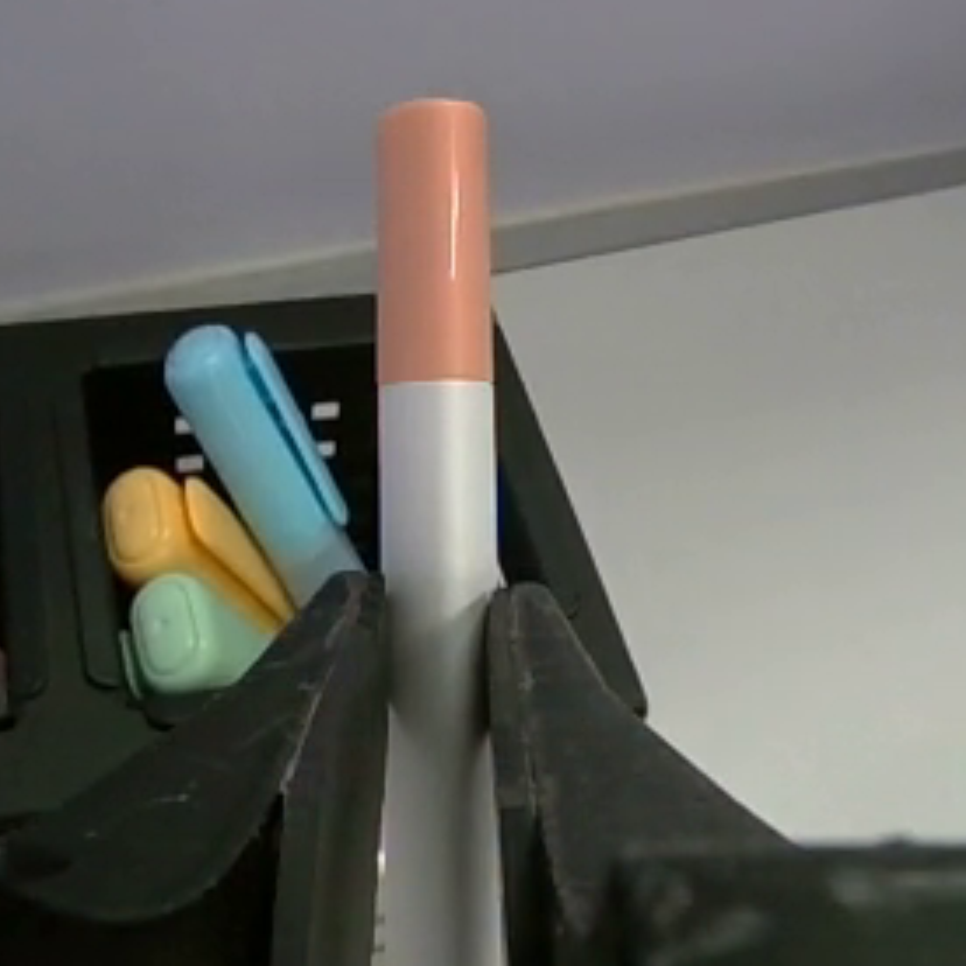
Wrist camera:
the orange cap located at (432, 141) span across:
1.2 centimetres
